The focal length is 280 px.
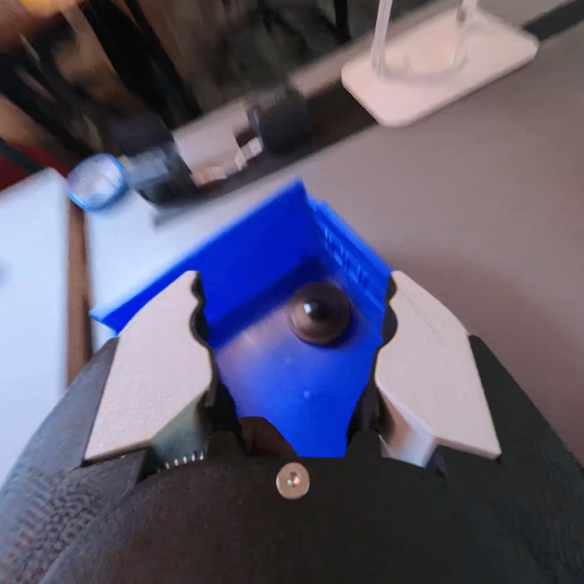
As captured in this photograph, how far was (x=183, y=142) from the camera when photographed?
18.44 inches

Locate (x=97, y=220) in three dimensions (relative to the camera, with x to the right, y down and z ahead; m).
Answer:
(-0.308, -0.114, 0.442)

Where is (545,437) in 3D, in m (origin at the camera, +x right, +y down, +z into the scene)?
(0.055, 0.031, 0.059)

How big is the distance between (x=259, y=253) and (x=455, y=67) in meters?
0.388

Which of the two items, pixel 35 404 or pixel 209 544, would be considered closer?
pixel 209 544

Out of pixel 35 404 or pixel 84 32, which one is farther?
pixel 84 32

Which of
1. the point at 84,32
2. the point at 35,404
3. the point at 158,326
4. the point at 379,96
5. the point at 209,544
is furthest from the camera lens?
the point at 84,32

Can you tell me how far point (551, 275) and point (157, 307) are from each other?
332mm

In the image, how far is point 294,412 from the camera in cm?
26.4

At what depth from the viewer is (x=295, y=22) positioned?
179.0cm

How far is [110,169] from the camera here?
0.447 meters

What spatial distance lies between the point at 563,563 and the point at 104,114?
100.45 inches

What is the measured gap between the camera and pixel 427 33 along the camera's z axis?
419 mm

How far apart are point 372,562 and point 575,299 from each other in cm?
31.9

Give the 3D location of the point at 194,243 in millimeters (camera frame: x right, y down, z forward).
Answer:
(-133, -67, 377)

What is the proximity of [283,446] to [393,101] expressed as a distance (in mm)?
447

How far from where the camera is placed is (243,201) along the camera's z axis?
1.267 ft

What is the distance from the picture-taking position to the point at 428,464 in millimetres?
61

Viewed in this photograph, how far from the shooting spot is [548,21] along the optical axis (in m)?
0.376

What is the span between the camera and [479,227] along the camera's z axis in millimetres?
291

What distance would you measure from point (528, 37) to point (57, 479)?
624mm

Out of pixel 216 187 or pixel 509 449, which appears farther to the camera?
pixel 216 187

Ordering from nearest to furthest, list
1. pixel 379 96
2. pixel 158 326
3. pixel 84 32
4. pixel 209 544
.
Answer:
pixel 209 544, pixel 158 326, pixel 379 96, pixel 84 32
